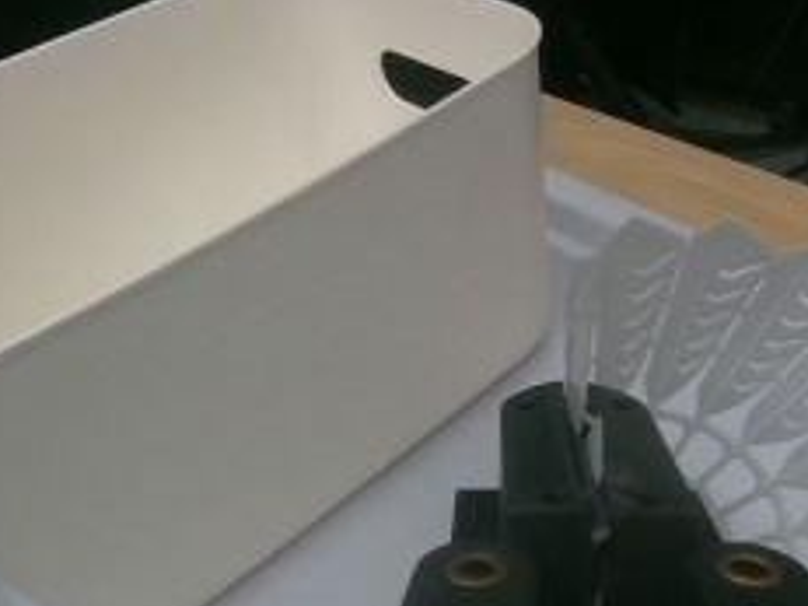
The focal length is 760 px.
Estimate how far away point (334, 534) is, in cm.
31.2
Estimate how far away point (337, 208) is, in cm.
22.7
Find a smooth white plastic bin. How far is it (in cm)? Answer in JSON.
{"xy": [162, 201], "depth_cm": 37.3}
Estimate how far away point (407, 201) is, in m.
0.246
